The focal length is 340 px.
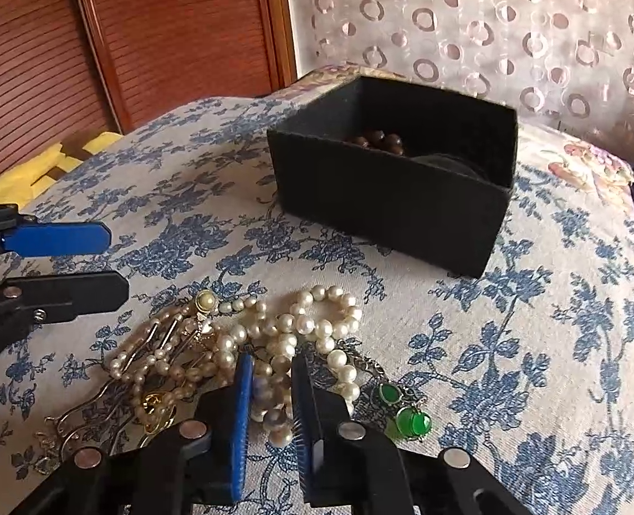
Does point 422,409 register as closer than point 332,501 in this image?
No

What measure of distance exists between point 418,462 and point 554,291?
0.144 m

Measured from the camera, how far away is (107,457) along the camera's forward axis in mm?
59

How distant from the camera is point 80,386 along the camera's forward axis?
130mm

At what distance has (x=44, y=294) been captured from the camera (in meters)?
0.094

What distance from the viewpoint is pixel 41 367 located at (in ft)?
0.448

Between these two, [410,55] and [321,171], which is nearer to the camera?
[321,171]

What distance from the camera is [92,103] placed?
704 mm

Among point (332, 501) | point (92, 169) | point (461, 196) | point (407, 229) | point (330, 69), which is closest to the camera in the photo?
point (332, 501)

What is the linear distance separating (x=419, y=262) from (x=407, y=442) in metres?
0.095

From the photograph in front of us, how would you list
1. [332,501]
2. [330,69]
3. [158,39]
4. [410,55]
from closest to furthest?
[332,501], [158,39], [330,69], [410,55]

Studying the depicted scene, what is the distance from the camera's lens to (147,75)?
79.4cm

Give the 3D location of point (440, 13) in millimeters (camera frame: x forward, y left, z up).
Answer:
(1468, -745, 1369)

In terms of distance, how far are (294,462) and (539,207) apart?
0.229 m

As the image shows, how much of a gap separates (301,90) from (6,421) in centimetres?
123.5

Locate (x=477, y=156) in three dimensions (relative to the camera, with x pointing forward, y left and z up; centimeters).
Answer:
(22.6, -12.1, 7.6)

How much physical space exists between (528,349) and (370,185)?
0.112 m

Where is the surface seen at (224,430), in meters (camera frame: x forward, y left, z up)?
(0.075, 0.022, -0.043)

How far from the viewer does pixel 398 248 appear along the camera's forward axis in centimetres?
18.3

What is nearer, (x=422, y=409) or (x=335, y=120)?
(x=422, y=409)

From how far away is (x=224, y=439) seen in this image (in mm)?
72

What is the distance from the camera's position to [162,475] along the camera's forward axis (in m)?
0.055

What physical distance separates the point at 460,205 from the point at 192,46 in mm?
1081
